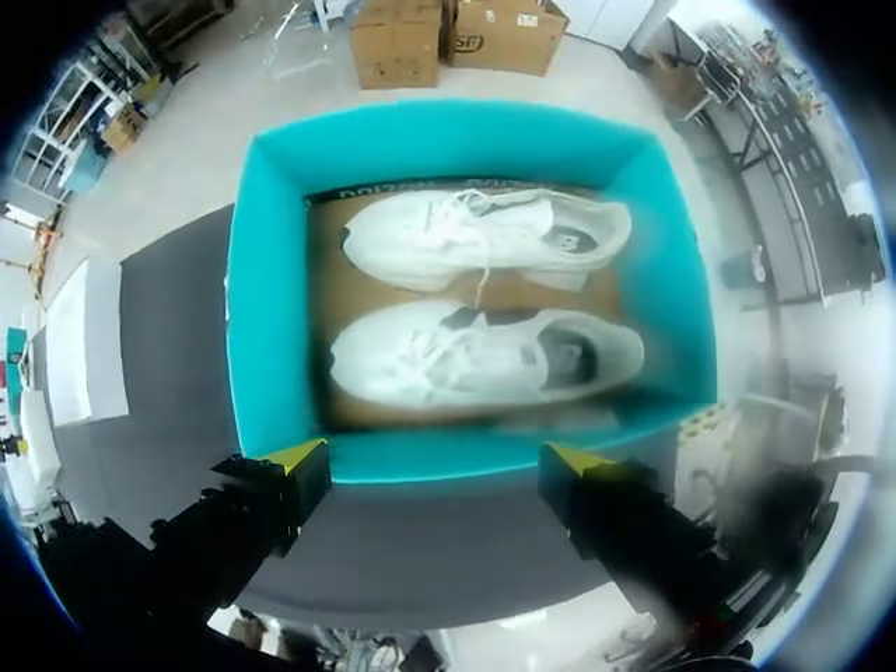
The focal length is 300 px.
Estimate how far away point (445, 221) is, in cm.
23.3
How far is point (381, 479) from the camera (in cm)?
16.9
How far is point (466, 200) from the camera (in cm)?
23.7
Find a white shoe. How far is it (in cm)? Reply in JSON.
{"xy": [422, 353], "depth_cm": 23.7}
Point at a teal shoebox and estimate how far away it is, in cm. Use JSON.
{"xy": [422, 139], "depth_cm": 23.4}
